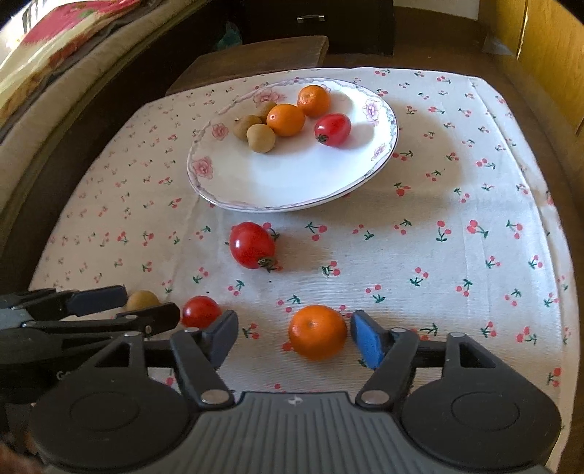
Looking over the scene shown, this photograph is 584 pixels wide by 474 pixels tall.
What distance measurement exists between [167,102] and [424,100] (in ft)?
1.284

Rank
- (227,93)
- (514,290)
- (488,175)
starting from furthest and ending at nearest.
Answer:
(227,93), (488,175), (514,290)

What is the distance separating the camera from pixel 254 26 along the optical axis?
697 mm

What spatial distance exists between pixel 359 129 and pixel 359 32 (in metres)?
0.796

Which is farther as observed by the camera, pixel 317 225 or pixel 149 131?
pixel 149 131

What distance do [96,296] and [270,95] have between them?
260mm

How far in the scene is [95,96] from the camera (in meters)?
0.341

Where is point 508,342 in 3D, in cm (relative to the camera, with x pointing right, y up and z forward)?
(14.3, -6.0, 13.2)

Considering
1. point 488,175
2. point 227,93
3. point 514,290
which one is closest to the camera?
point 514,290

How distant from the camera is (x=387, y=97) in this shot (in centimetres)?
26.1

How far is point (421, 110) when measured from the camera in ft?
0.789

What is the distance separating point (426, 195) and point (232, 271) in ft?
0.532

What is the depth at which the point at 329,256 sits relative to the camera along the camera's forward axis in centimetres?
19.0

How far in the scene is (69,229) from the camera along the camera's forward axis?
0.882 ft

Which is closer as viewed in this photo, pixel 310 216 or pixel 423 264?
pixel 423 264

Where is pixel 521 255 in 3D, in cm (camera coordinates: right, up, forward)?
(17.1, -0.1, 15.2)

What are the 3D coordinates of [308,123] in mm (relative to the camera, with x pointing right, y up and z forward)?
(14, 129, 249)

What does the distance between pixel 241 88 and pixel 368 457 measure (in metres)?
0.411

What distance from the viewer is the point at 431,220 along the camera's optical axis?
0.184 meters

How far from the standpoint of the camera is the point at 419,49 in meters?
0.743

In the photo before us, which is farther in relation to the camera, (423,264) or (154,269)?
(154,269)

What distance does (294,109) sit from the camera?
227 millimetres

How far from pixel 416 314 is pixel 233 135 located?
0.773ft
